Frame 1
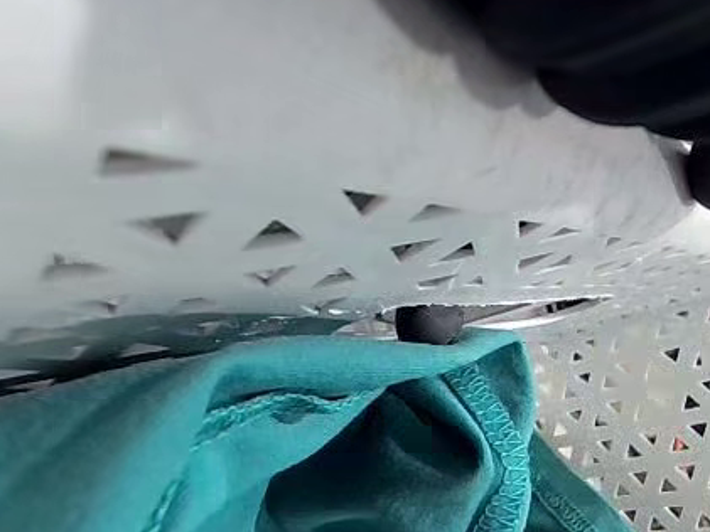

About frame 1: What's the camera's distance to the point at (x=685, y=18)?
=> Its depth is about 0.045 metres.
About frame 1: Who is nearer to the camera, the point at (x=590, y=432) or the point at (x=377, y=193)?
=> The point at (x=377, y=193), by the look of it.
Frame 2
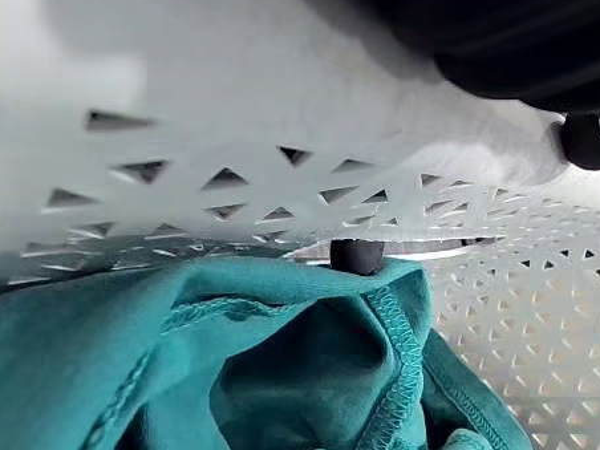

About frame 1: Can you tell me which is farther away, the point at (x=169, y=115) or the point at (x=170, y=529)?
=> The point at (x=170, y=529) lies farther out.
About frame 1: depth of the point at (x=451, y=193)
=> About 0.064 metres.
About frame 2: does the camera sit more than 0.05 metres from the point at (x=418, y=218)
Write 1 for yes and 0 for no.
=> 1
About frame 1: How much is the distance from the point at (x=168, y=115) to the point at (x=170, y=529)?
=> They're about 0.053 metres apart.
